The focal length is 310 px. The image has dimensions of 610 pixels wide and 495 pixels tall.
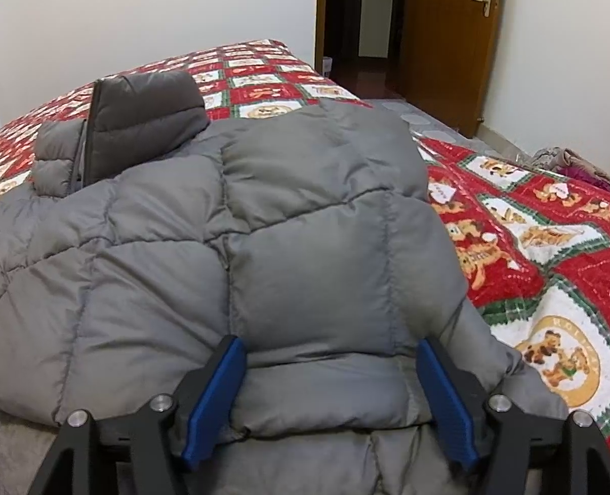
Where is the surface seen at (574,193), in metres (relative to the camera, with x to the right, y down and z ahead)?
(0.286, -0.064, 0.237)

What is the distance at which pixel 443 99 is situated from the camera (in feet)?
6.113

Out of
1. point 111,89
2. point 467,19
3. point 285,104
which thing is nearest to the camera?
point 111,89

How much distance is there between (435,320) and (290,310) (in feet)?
0.178

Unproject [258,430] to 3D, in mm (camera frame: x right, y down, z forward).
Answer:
(-15, 56, 84)

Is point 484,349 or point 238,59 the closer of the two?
point 484,349

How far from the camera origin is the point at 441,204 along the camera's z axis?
8.08 inches

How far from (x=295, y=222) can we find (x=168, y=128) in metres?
0.163

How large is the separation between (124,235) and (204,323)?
0.062 meters

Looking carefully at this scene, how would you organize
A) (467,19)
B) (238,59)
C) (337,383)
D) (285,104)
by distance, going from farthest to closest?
(467,19) → (238,59) → (285,104) → (337,383)

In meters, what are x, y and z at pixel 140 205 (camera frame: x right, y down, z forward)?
(-0.084, -0.022, 0.141)

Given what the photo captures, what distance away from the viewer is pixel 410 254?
0.393 feet

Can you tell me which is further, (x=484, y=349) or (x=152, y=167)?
(x=152, y=167)

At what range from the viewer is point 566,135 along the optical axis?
1.075 metres

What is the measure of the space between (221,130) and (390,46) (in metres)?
4.003

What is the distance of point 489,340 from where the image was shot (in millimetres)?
100

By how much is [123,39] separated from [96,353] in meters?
2.140

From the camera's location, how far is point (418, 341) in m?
0.108

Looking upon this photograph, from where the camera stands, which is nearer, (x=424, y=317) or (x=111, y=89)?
(x=424, y=317)

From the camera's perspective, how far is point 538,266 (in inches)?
6.36

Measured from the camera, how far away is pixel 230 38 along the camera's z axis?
1620mm

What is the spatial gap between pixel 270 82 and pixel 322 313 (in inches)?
17.85

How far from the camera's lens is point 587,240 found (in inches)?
6.00
